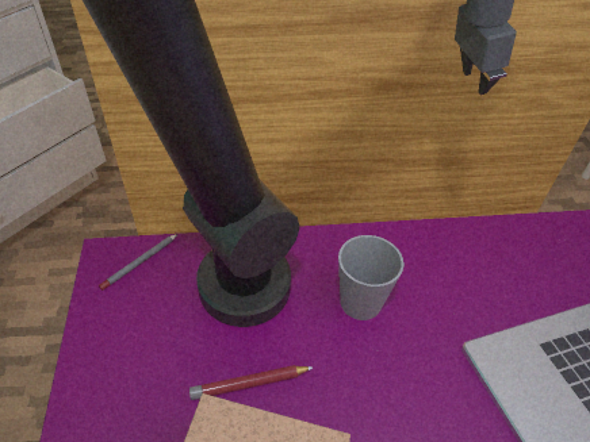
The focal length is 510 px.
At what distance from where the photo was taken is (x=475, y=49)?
678 millimetres

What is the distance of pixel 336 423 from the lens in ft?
1.943

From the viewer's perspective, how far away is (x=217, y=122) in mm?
435

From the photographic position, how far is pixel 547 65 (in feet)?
3.227

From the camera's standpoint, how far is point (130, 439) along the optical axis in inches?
22.36

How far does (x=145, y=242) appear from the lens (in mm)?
757

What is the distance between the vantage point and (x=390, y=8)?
0.860m
